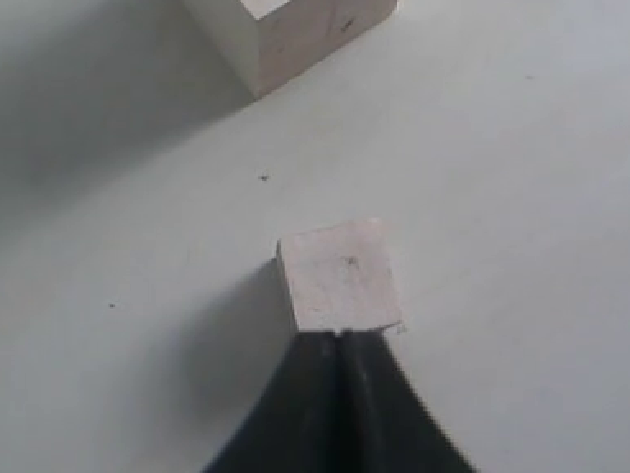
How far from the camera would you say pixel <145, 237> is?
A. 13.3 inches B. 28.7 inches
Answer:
A. 13.3 inches
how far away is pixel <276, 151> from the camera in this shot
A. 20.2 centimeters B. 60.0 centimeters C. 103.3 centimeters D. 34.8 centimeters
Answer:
D. 34.8 centimeters
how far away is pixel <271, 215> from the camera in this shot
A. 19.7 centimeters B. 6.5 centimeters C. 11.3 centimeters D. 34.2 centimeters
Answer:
D. 34.2 centimeters
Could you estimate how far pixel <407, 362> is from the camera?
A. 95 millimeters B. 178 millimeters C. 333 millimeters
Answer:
C. 333 millimeters
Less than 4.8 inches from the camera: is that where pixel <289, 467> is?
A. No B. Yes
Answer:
B. Yes
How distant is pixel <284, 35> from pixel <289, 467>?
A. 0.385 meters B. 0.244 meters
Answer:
B. 0.244 meters
